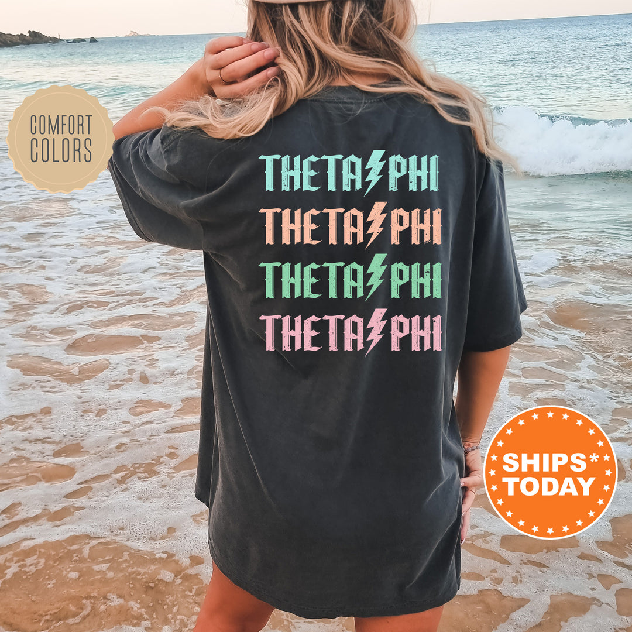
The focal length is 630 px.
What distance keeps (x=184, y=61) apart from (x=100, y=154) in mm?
34925

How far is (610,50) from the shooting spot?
2516 centimetres

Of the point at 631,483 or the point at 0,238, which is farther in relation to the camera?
the point at 0,238

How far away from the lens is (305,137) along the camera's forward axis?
0.92 m

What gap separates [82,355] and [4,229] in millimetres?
3350

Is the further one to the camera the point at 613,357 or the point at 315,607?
the point at 613,357

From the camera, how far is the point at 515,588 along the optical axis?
2.43 m

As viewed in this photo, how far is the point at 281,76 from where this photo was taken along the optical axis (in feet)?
3.14

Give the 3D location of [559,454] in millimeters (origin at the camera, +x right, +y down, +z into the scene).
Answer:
(964, 551, 2500)

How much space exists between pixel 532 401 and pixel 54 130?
113 inches

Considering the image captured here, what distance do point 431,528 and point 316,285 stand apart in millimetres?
471

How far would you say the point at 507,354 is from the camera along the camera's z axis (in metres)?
1.27

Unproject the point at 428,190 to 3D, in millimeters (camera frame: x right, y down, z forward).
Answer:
(169, -189, 947)

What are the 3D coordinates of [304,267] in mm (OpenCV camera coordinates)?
(-19, -75, 973)

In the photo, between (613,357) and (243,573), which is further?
(613,357)

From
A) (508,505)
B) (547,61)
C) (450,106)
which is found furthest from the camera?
(547,61)

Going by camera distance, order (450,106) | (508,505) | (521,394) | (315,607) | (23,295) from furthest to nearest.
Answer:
(23,295) → (521,394) → (508,505) → (315,607) → (450,106)

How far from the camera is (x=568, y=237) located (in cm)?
662

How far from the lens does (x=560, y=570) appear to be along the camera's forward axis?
2.52 meters

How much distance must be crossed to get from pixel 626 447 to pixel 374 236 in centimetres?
283

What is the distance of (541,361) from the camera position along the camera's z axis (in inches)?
160

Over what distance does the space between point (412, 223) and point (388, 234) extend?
0.04 metres

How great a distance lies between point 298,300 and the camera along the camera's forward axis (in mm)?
989
